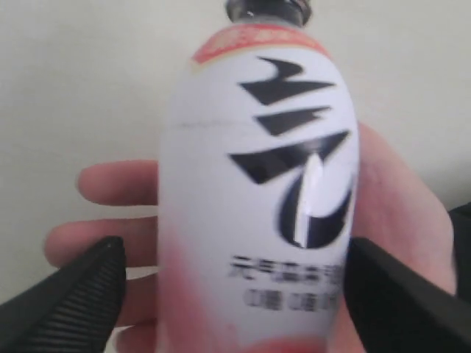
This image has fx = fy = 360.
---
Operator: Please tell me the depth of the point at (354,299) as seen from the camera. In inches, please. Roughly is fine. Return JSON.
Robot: {"estimate_in": 4}
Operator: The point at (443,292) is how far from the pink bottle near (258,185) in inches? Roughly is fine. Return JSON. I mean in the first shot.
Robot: {"estimate_in": 2}
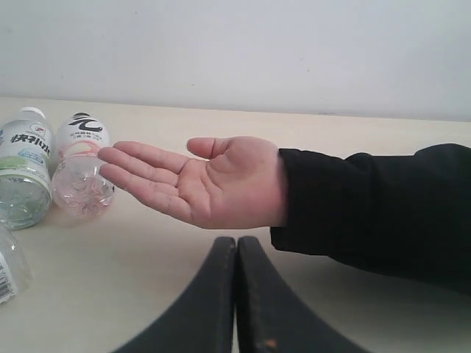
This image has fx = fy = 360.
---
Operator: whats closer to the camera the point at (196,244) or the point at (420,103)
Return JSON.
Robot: {"estimate": "point at (196,244)"}
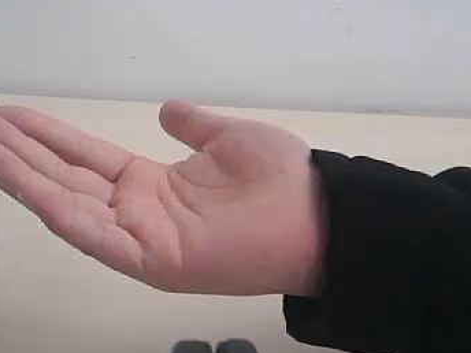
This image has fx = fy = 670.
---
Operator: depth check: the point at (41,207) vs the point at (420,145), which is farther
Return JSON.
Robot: {"estimate": "point at (420,145)"}
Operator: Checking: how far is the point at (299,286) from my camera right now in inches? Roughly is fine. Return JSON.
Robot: {"estimate_in": 11}
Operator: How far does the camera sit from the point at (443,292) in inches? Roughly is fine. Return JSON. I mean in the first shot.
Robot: {"estimate_in": 3}
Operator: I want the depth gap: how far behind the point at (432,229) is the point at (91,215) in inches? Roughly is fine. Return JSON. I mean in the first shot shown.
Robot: {"estimate_in": 4}
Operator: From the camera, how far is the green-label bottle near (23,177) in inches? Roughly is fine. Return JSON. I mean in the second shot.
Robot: {"estimate_in": 15}
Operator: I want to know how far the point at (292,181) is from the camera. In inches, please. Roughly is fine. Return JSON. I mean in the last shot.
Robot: {"estimate_in": 11}
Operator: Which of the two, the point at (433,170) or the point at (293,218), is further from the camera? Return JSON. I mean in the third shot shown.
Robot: {"estimate": "point at (433,170)"}
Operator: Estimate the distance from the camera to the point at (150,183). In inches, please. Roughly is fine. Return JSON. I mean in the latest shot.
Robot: {"estimate_in": 11}
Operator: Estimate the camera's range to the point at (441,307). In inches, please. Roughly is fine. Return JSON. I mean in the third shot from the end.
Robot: {"estimate_in": 3}
